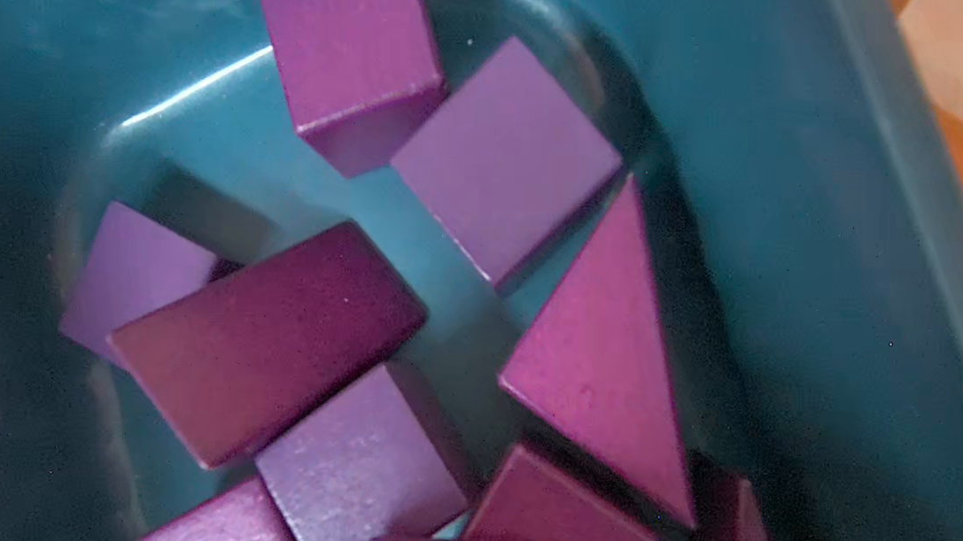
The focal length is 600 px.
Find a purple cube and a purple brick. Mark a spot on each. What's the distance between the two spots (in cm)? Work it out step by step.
Purple cube: at (344, 7), depth ~ 11.1 cm
Purple brick: at (261, 343), depth ~ 11.4 cm
Offset across the image ~ 6.0 cm
Depth offset = 11.4 - 11.1 = 0.3 cm
Total distance = sqrt(offset across the image**2 + depth offset**2) = sqrt(6.0**2 + 0.3**2) = 6.0 cm
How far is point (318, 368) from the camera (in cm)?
11.6
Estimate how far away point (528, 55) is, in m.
0.105
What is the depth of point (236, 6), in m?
0.132
